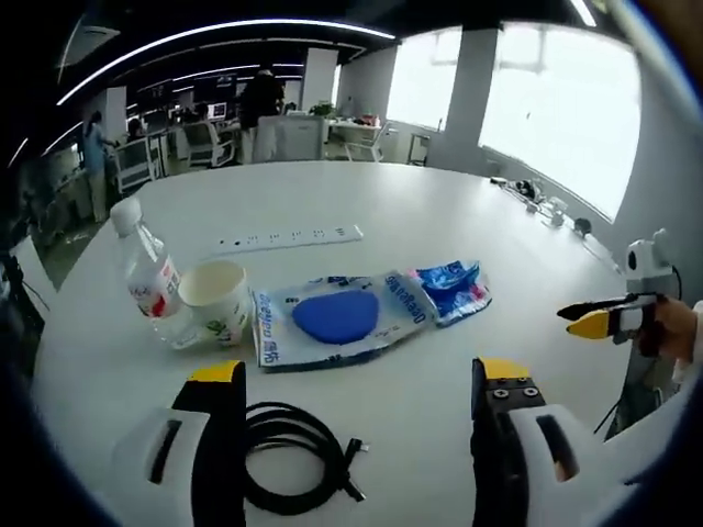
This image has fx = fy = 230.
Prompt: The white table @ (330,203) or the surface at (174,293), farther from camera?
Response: the white table @ (330,203)

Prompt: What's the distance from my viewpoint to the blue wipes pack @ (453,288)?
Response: 326 mm

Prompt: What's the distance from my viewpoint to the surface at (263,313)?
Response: 245 mm

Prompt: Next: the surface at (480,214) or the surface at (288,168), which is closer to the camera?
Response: the surface at (480,214)

